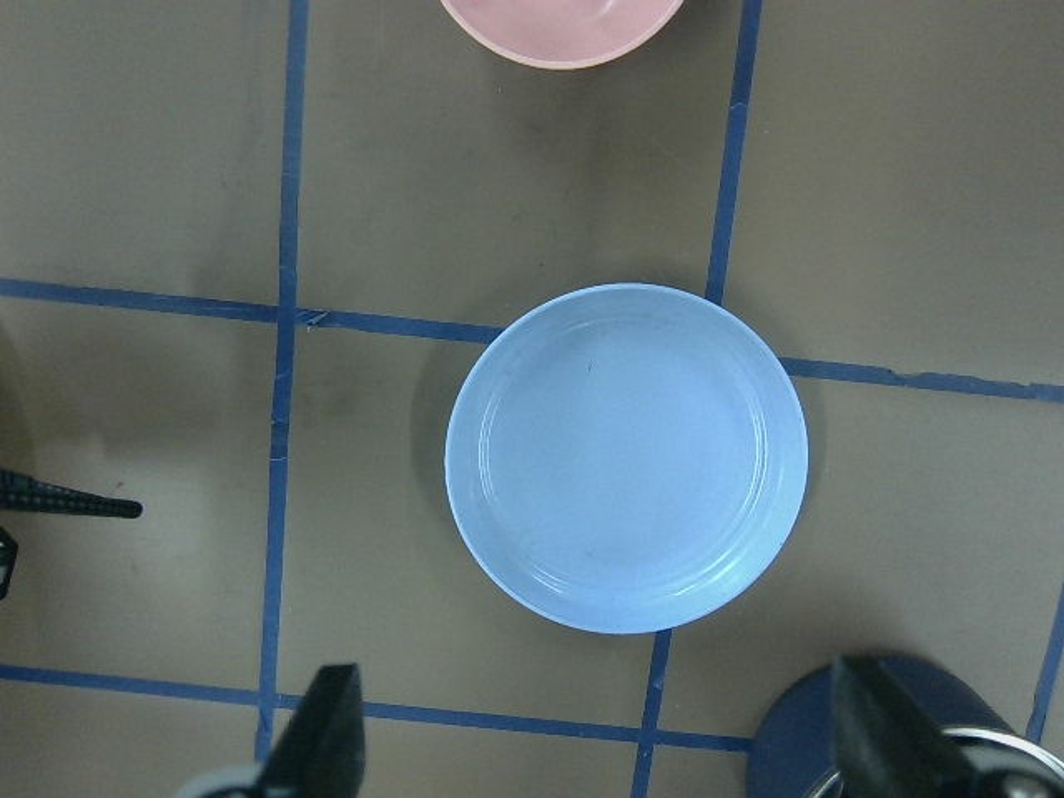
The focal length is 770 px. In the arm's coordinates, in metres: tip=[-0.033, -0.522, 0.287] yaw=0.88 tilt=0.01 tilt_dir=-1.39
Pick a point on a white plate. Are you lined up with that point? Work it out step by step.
White plate: at (625, 458)
Going straight down, the gripper lands at: (560, 440)
Offset right in the image ≈ 0.039 m
Offset up in the image ≈ -0.011 m
Image right, in the arm's axes = (cos(yaw), sin(yaw)) = (cos(0.88), sin(0.88)) = (0.637, 0.771)
Image up, in the arm's axes = (-sin(yaw), cos(yaw)) = (-0.771, 0.637)
Move = offset right * image right + offset up * image up = 0.039 * (0.637, 0.771) + (-0.011) * (-0.771, 0.637) = (0.033, 0.023) m
Goal = tip + move = (-0.033, -0.522) + (0.033, 0.023) = (0.000, -0.499) m
Distance to move = sqrt(0.033^2 + 0.023^2) = 0.040 m
Lined up (within 0.02 m)? 0.040 >= 0.02, so no
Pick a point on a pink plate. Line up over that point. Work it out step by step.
Pink plate: at (552, 34)
Going straight down, the gripper lands at: (560, 440)
Offset right in the image ≈ -0.001 m
Offset up in the image ≈ 0.216 m
Image right, in the arm's axes = (cos(yaw), sin(yaw)) = (cos(0.88), sin(0.88)) = (0.637, 0.771)
Image up, in the arm's axes = (-sin(yaw), cos(yaw)) = (-0.771, 0.637)
Move = offset right * image right + offset up * image up = -0.001 * (0.637, 0.771) + 0.216 * (-0.771, 0.637) = (-0.167, 0.137) m
Goal = tip + move = (-0.033, -0.522) + (-0.167, 0.137) = (-0.200, -0.385) m
Distance to move = sqrt((-0.167)^2 + 0.137^2) = 0.216 m
Already lined up (within 0.02 m)? 0.216 >= 0.02, so no
